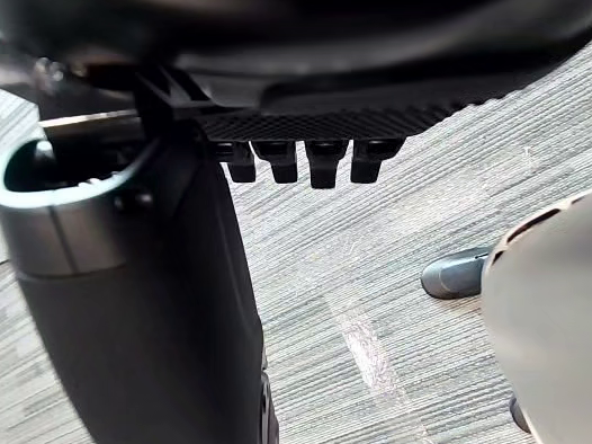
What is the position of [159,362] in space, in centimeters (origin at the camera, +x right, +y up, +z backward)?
(-2.0, -2.0, -4.8)

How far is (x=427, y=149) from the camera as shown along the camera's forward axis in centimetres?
57.4

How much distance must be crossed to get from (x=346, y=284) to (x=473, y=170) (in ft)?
0.911

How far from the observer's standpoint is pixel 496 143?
543 mm

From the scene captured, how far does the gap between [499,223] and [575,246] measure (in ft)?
1.464

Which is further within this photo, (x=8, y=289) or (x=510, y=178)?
(x=8, y=289)

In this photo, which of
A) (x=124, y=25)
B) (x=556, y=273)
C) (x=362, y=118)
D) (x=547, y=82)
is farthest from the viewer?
(x=547, y=82)

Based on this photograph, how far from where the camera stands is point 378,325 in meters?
0.576

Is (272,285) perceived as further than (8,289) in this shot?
No

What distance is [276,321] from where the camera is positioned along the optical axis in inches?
24.99

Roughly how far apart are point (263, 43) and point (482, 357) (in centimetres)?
60.7

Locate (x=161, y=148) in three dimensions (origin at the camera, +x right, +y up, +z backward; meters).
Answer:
(-0.020, 0.011, -0.050)

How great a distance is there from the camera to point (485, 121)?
551 millimetres

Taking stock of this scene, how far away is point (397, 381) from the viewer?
1.838 ft

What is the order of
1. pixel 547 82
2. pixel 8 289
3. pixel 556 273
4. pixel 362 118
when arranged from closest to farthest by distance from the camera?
1. pixel 362 118
2. pixel 556 273
3. pixel 547 82
4. pixel 8 289

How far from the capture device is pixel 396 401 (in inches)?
21.99

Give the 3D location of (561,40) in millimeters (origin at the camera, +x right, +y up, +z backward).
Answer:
(35, 24, -46)

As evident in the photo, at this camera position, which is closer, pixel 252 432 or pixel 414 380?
pixel 252 432

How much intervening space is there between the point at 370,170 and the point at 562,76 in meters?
0.579

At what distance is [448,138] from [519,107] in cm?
10.9

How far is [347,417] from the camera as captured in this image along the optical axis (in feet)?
1.909

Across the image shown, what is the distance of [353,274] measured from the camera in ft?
1.952

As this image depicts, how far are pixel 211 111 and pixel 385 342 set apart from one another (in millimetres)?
582
